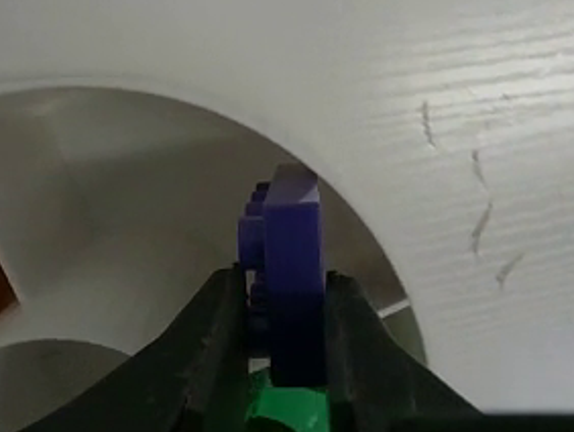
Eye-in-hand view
The scene depth at the spot at pixel <450, 60> is 25 centimetres.
The spot at pixel <194, 239> is at a depth of 25 centimetres.
Measured from the camera, the spot at pixel <68, 1> is 24 centimetres away.
The distance between the lens and the spot at pixel <277, 66> is 25 centimetres.
